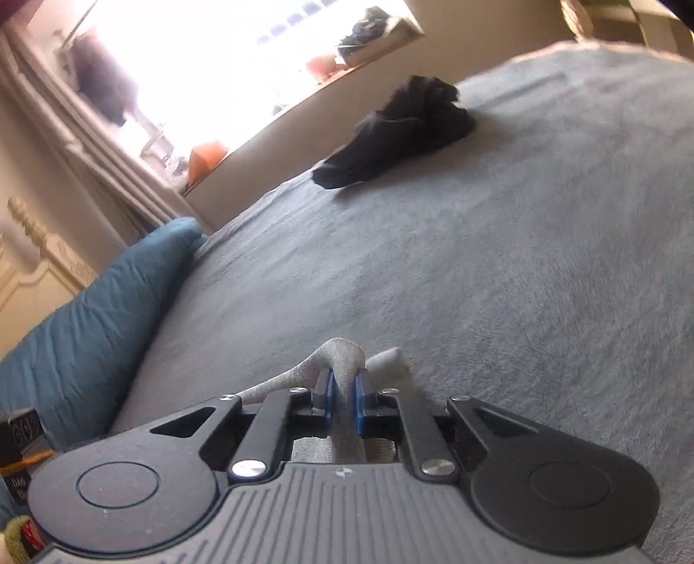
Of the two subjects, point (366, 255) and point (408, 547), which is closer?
point (408, 547)

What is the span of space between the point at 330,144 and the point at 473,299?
4.336 feet

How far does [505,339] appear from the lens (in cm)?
20.3

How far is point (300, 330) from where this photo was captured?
13.69 inches

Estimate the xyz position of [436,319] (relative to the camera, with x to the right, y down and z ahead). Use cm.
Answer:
(7.3, 1.8, 25.2)

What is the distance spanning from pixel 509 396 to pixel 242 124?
7.215ft

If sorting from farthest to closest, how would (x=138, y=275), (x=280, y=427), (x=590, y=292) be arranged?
(x=138, y=275)
(x=590, y=292)
(x=280, y=427)

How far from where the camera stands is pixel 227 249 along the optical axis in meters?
0.724

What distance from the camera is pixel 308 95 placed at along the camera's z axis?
1.233 meters

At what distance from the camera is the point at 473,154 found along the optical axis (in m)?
0.380

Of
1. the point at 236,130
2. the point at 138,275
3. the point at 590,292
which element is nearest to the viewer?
the point at 590,292

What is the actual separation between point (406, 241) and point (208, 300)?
0.415 metres

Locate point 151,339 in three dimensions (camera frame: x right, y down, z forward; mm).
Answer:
(-466, 100, 660)

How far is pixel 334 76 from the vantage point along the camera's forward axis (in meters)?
1.327

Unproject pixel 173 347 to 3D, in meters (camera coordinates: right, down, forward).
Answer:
(-0.332, 0.096, 0.546)

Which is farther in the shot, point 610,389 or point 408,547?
point 610,389

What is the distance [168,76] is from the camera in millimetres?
1543

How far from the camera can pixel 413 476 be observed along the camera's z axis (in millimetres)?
57

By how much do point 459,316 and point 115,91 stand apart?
203.2cm

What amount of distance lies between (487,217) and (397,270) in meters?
0.107

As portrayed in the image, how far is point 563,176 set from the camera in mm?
259

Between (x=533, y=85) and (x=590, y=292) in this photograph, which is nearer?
(x=590, y=292)

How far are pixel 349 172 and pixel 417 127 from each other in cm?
14.1
